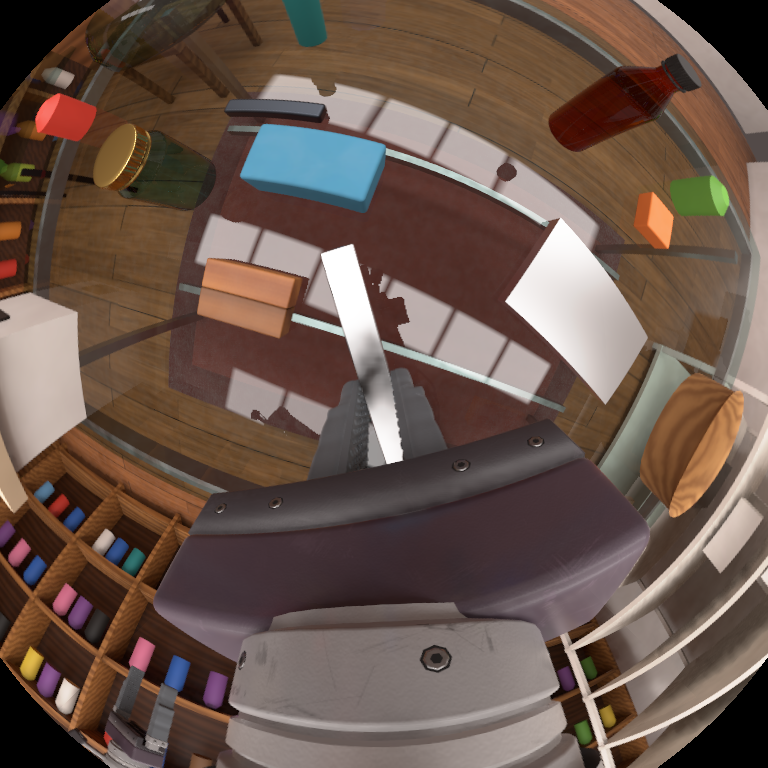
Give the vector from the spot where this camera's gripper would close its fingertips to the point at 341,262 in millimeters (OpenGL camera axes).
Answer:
(-21, 73, 36)

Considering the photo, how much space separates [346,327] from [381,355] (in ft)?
0.088

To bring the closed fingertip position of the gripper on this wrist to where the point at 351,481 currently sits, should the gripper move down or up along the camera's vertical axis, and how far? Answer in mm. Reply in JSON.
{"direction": "down", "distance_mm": 21}

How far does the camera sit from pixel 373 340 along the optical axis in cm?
16.7

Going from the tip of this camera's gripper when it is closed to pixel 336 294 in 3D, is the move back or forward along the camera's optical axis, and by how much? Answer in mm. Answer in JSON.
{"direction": "back", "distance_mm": 30}

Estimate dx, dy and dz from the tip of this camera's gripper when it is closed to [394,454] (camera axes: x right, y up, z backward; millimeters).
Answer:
(10, -45, -10)

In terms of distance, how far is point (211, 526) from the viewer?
6.4 cm

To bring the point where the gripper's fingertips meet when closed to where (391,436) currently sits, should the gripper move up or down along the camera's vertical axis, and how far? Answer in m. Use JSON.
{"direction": "down", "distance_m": 0.031}

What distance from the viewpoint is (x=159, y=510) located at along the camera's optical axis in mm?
1494

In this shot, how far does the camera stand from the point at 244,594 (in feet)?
0.136

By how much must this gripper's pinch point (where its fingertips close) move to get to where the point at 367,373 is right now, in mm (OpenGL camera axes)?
(-7, 11, 12)

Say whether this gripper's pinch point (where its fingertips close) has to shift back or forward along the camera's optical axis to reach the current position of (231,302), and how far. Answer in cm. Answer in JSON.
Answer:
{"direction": "forward", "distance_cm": 5.6}

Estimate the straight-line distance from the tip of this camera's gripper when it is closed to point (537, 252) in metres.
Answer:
0.222

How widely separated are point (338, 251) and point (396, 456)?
14.0 centimetres

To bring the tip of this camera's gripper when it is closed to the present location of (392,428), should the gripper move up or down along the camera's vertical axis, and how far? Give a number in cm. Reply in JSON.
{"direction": "down", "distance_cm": 2.5}

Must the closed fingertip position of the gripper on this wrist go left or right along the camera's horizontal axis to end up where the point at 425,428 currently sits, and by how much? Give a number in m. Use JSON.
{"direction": "right", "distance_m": 0.019}

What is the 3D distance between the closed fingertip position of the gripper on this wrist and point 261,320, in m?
0.147

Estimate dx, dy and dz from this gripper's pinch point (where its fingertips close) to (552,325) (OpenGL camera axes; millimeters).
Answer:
(187, 69, -83)

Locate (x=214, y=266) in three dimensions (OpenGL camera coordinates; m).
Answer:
(-0.166, 0.115, -0.228)

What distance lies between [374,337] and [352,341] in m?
0.013
